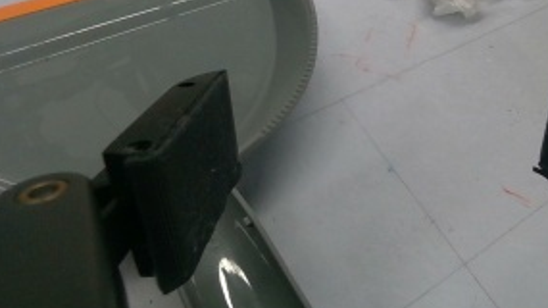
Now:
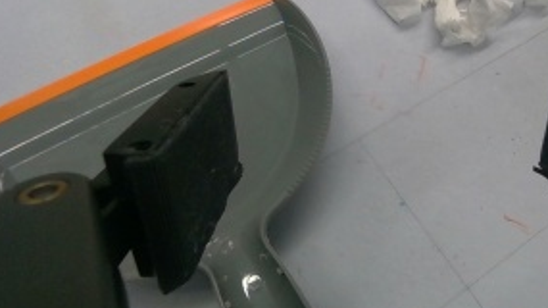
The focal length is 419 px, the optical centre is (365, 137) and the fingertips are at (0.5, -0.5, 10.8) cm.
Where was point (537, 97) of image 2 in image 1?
[532, 71]
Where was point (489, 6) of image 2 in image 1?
out of view
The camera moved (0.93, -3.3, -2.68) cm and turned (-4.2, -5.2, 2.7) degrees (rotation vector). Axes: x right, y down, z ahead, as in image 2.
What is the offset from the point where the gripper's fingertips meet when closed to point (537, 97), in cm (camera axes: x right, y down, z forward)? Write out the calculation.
In image 1: (532, 71)
Lens distortion: small
Corrected for the turn = (532, 71) rotated by (4.2, 5.2, -2.7) degrees = (577, 26)
Disparity in y = 26 - 97 = -71 px
Pixels from centre = 26 - 137 = -111 px
Depth = (focal length * move down - pixels from centre * move ahead) / disparity = (419 * (-3.3) - (-111) * (-2.68)) / (-71) = (-1382.7 - 297.48) / (-71) = -1680.18 / (-71) = 23.7 cm
Right of the camera = (x - centre x) * depth / focal length = (537 - 365) * 23.7 / 419 = 9.7 cm
Down from the camera = (y - centre y) * depth / focal length = (97 - 137) * 23.7 / 419 = -2.3 cm
From the fingertips = (right, down, depth) - fingertips = (9.7, -2.3, 23.7) - (0.5, -0.5, 10.8) = (9.2, -1.8, 12.9) cm
Between the fingers? no
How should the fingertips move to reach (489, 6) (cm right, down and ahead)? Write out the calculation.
In image 1: out of view, so can't triangulate
Depth by eye: about 23.5 cm
Right of the camera = (x - centre x) * depth / focal length = (489 - 365) * 23.5 / 419 = 7.0 cm
Down from the camera = (y - centre y) * depth / focal length = (6 - 137) * 23.5 / 419 = -7.3 cm
From the fingertips = (right, down, depth) - fingertips = (7.0, -7.3, 23.5) - (0.5, -0.5, 10.8) = (6.5, -6.8, 12.7) cm
Between the fingers? no
